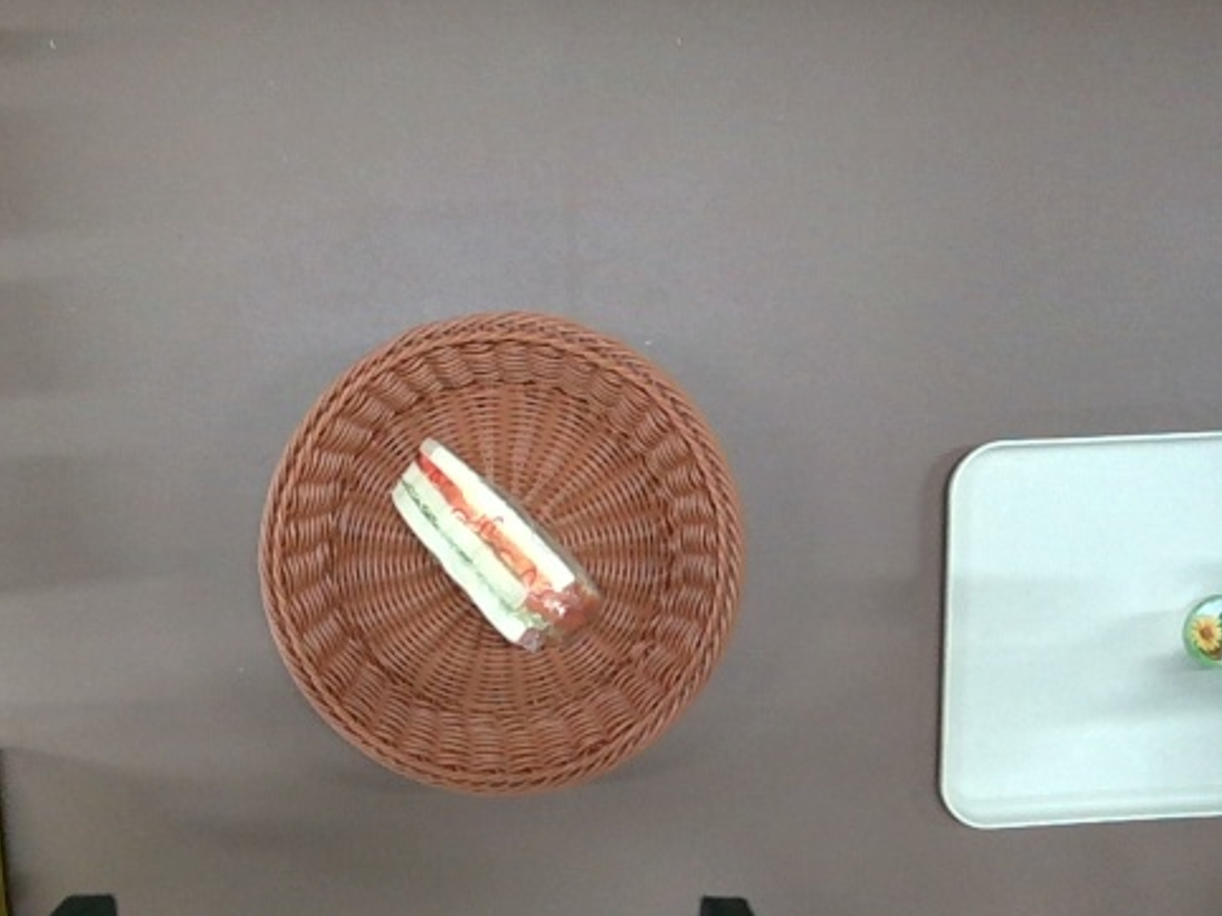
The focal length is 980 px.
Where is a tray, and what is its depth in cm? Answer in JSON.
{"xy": [1091, 611], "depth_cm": 63.6}
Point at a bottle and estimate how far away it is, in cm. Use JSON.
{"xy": [1220, 633], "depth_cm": 60.6}
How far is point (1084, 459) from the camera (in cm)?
61.7
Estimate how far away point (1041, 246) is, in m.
0.600
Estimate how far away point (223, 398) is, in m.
0.609
